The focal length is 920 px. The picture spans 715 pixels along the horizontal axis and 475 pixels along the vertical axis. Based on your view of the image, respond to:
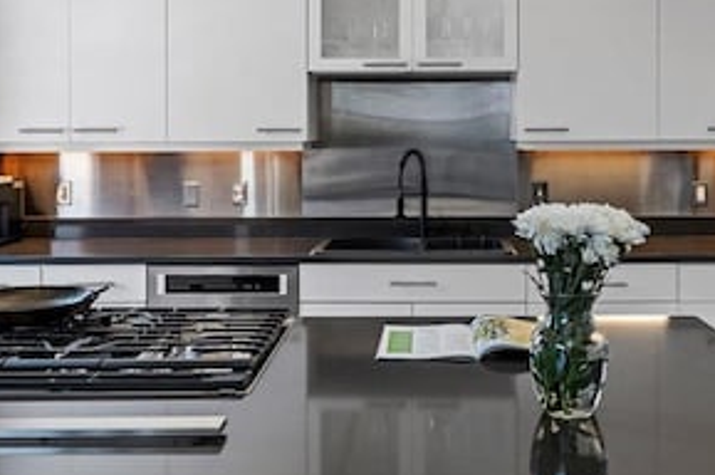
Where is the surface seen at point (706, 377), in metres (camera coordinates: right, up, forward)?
(0.59, -0.23, 1.59)

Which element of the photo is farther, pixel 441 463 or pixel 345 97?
pixel 345 97

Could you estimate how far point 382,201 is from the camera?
401 centimetres

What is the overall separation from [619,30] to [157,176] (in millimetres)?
2028

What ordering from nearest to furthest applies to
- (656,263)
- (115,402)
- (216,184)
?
1. (115,402)
2. (656,263)
3. (216,184)

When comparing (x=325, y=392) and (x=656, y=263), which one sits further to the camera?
(x=656, y=263)

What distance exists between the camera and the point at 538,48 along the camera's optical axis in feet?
11.7

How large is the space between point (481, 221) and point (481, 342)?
2.28 metres

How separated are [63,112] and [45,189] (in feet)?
1.79

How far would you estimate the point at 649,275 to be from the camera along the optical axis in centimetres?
340

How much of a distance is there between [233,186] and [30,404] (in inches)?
104

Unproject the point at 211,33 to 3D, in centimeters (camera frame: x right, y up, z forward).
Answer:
(-57, 80, 357)

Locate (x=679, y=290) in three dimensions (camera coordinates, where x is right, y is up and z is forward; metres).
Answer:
(1.18, -0.19, 3.41)

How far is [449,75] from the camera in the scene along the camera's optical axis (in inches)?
147

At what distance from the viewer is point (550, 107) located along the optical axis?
3.59 m

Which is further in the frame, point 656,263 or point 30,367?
point 656,263

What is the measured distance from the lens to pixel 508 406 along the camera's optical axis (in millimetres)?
1424

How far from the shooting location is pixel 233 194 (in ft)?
13.2

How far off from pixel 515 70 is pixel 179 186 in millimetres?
1524

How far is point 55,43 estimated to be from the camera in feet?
11.8

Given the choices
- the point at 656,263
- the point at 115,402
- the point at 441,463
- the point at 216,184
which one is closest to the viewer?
the point at 441,463

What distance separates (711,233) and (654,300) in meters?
0.74

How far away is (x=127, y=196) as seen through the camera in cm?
403
